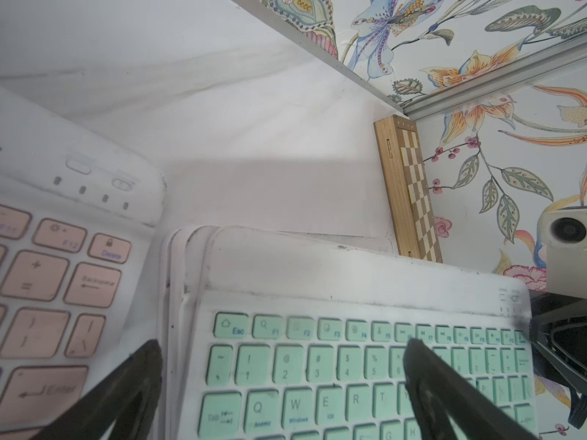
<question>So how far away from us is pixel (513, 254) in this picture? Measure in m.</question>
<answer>around 0.512 meters</answer>
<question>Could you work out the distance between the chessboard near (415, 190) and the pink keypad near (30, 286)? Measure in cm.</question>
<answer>around 41.1 centimeters</answer>
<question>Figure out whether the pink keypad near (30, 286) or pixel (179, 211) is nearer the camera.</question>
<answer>the pink keypad near (30, 286)</answer>
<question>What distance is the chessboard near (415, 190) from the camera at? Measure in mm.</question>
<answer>around 381 millimeters</answer>
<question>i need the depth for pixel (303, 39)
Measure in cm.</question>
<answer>around 26.5 centimeters</answer>
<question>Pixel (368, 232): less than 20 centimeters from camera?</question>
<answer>no</answer>
